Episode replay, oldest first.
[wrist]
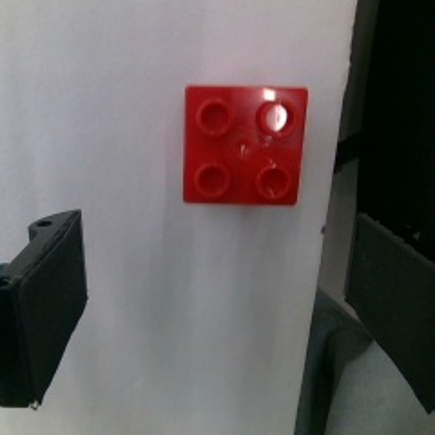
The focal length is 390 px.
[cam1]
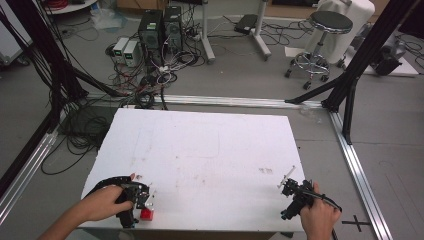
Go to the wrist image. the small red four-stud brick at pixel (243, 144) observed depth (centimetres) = 10.2
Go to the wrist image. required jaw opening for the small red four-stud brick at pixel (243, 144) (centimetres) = 3.1
